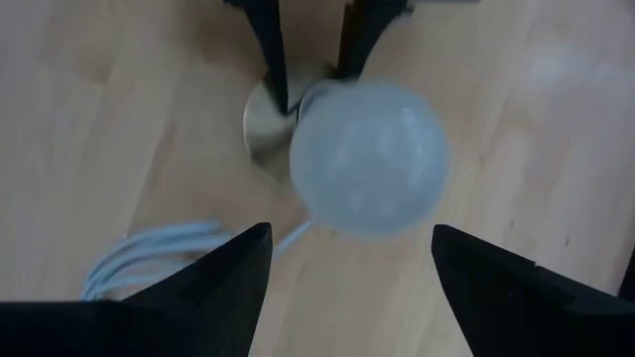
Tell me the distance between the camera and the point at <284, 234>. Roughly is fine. 0.25 meters
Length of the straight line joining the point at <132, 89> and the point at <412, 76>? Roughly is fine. 0.21 meters
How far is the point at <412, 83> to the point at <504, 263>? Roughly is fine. 0.22 meters
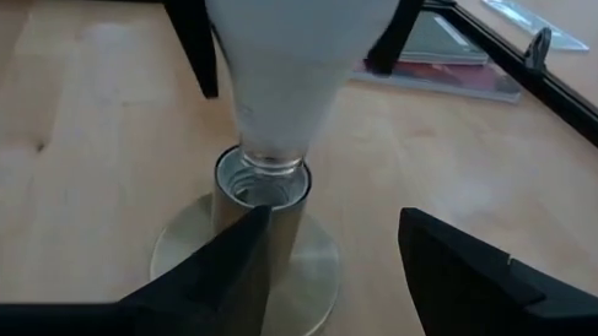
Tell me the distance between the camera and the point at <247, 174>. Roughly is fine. 0.15 meters
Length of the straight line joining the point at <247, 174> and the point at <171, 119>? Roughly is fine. 0.17 meters
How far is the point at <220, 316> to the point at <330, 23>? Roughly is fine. 0.07 meters
